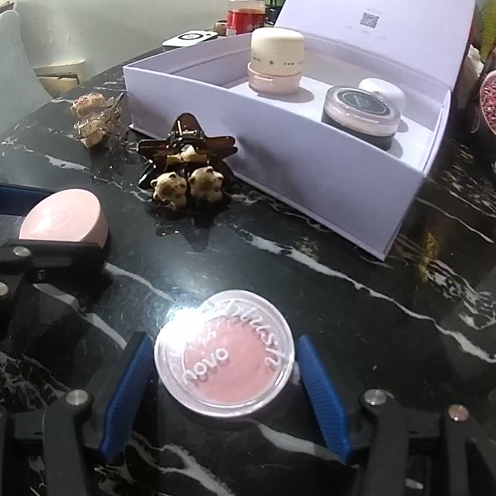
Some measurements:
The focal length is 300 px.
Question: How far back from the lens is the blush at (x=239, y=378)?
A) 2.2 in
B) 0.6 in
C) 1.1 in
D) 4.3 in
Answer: D) 4.3 in

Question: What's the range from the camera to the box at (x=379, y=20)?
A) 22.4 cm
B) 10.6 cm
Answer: A) 22.4 cm

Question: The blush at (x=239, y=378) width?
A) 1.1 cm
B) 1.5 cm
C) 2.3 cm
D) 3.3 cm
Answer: D) 3.3 cm

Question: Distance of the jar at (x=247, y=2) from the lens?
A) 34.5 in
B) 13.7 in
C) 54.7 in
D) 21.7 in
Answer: B) 13.7 in

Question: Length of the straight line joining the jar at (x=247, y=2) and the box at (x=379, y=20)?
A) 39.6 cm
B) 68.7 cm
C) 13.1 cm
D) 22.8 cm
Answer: D) 22.8 cm

